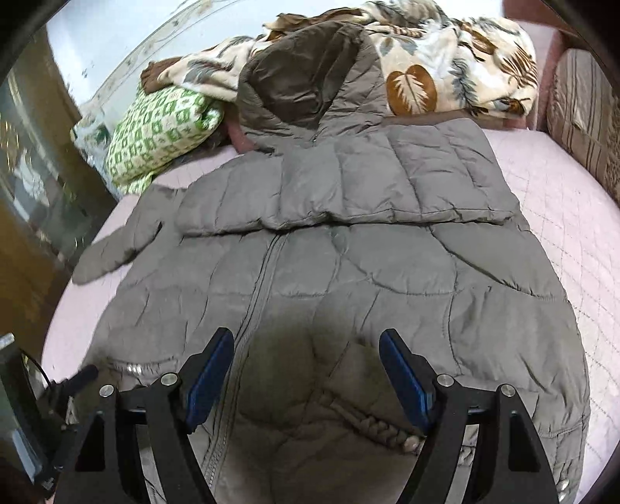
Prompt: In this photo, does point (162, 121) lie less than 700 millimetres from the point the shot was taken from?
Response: Yep.

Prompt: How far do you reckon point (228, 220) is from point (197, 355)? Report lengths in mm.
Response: Approximately 187 millimetres.

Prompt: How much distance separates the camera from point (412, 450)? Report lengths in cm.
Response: Approximately 9.1 centimetres.

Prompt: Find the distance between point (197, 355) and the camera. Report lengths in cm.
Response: Approximately 8.6 centimetres.

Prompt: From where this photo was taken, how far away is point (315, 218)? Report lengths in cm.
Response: Approximately 22.2 centimetres.

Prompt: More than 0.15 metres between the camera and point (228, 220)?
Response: Yep.

